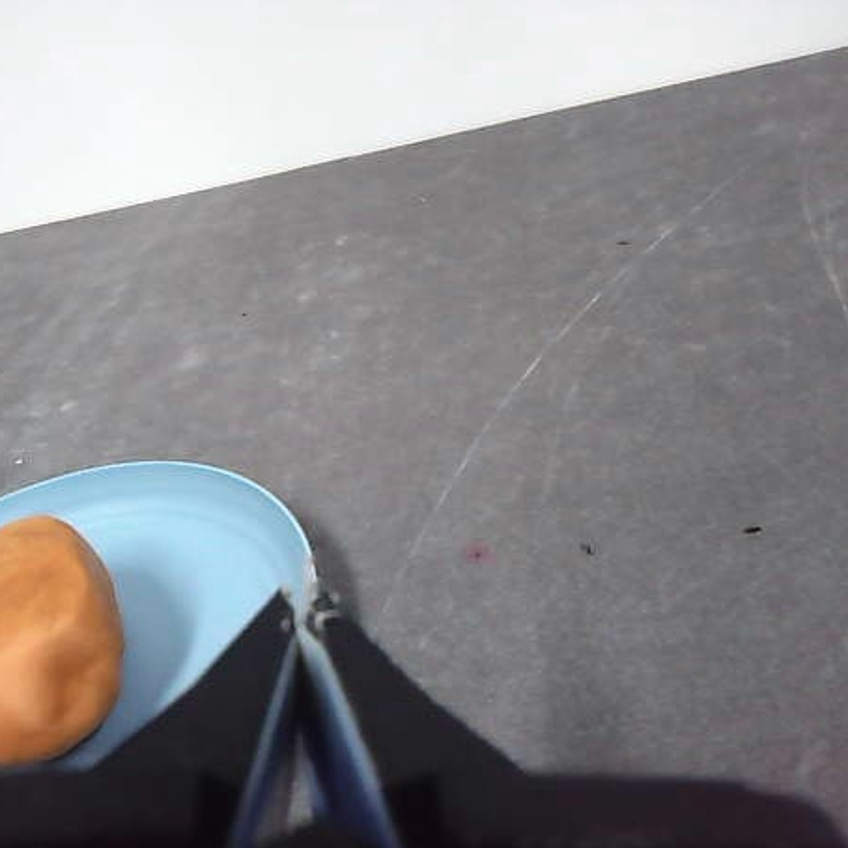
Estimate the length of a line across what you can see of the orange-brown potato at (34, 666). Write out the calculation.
Actual size ≈ 7.8 cm
Edge pixels: (6, 526), (52, 755)
Size in pixels = √((52 − 6)² + (755 − 526)²) = 234 px
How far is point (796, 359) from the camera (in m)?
0.346
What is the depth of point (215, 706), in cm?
9.0
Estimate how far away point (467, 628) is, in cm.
27.5
